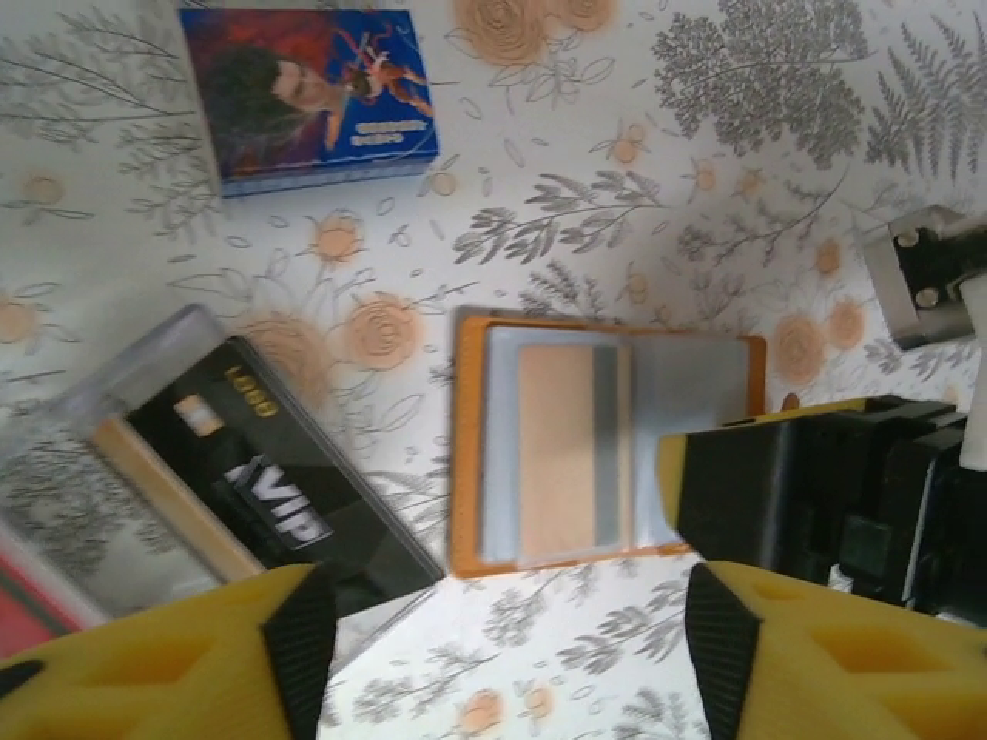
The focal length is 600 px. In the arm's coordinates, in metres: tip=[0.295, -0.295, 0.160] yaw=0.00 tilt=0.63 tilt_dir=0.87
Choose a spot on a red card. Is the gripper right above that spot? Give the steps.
Red card: pixel (31, 609)
Where the gripper would land: (390, 504)
Offset right in the image ~ -0.086 m
Offset up in the image ~ -0.023 m
Image right, in the arm's axes = (cos(yaw), sin(yaw)) = (cos(0.00), sin(0.00)) = (1.000, 0.000)
Image up, in the arm's axes = (-sin(yaw), cos(yaw)) = (0.000, 1.000)
Move = offset right * image right + offset up * image up = -0.086 * (1.000, 0.000) + (-0.023) * (0.000, 1.000) = (-0.086, -0.023) m
Goal = tip + move = (0.295, -0.295) + (-0.086, -0.023) = (0.209, -0.318) m
Length of the move = sqrt((-0.086)**2 + (-0.023)**2) = 0.089 m
Lined up (within 0.02 m)? 0.089 >= 0.02, so no
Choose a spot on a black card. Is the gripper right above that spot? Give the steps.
Black card: pixel (255, 494)
Where the gripper would land: (390, 504)
Offset right in the image ~ -0.033 m
Offset up in the image ~ 0.003 m
Image right, in the arm's axes = (cos(yaw), sin(yaw)) = (cos(0.00), sin(0.00)) = (1.000, 0.000)
Image up, in the arm's axes = (-sin(yaw), cos(yaw)) = (0.000, 1.000)
Move = offset right * image right + offset up * image up = -0.033 * (1.000, 0.000) + 0.003 * (0.000, 1.000) = (-0.033, 0.003) m
Goal = tip + move = (0.295, -0.295) + (-0.033, 0.003) = (0.262, -0.292) m
Length of the move = sqrt((-0.033)**2 + 0.003**2) = 0.033 m
Lined up (within 0.02 m)? 0.033 >= 0.02, so no
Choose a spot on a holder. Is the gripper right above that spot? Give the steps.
Holder: pixel (466, 463)
Where the gripper would land: (390, 504)
Offset right in the image ~ 0.046 m
Offset up in the image ~ 0.001 m
Image right, in the arm's axes = (cos(yaw), sin(yaw)) = (cos(0.00), sin(0.00)) = (1.000, 0.000)
Image up, in the arm's axes = (-sin(yaw), cos(yaw)) = (0.000, 1.000)
Move = offset right * image right + offset up * image up = 0.046 * (1.000, 0.000) + 0.001 * (0.000, 1.000) = (0.046, 0.001) m
Goal = tip + move = (0.295, -0.295) + (0.046, 0.001) = (0.341, -0.294) m
Length of the move = sqrt(0.046**2 + 0.001**2) = 0.046 m
Lined up (within 0.02 m)? 0.046 >= 0.02, so no
